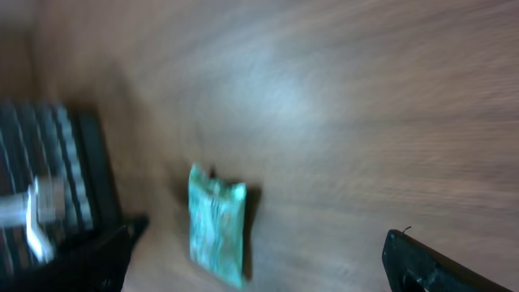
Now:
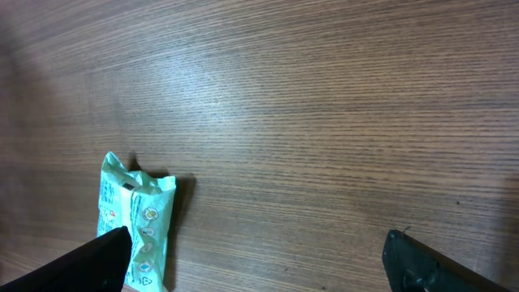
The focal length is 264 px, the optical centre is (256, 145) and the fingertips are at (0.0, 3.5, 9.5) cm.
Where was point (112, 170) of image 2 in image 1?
[197, 179]
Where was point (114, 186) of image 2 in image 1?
[199, 193]
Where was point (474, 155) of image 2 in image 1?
out of view
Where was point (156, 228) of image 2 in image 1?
[232, 229]
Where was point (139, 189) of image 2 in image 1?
[217, 195]
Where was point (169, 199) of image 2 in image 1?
[241, 204]
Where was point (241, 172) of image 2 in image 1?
[300, 181]
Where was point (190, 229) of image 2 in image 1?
[260, 230]
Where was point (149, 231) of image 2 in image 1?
[228, 231]
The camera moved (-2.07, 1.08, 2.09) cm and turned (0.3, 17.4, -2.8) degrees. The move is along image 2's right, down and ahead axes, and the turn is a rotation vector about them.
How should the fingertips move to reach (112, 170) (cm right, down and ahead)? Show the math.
Match in image 1: (197, 179)
Lens distortion: small
With the camera's turn undone = (197, 179) rotated by (-0.3, -17.4, 2.8) degrees = (102, 179)
Shift in x = 102 − 112 = -10 px
Pixels from centre = 102 − 256 = -154 px
Depth = (focal length × move right − pixels from centre × move ahead) / shift = (264 × (-2.07) − (-154) × 2.09) / (-10) = (-546.48 − (-321.86)) / (-10) = -224.62 / (-10) = 22.5 cm
Right of the camera ≈ -12.5 cm
Down from the camera ≈ 2.2 cm
Offset = (right, down, depth) − fingertips = (-12.5, 2.2, 22.5) − (0.0, 3.5, 9.5) = (-12.5, -1.3, 13.0) cm
If I closed now, would that point be between the fingertips? no
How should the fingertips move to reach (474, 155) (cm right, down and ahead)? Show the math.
Match in image 1: out of view, so can't triangulate
Estimated depth ≈ 15.3 cm
Right of the camera ≈ 12.8 cm
Down from the camera ≈ 0.6 cm
Offset = (right, down, depth) − fingertips = (12.8, 0.6, 15.3) − (0.0, 3.5, 9.5) = (12.8, -2.9, 5.8) cm
If I closed now, would that point be between the fingertips? no
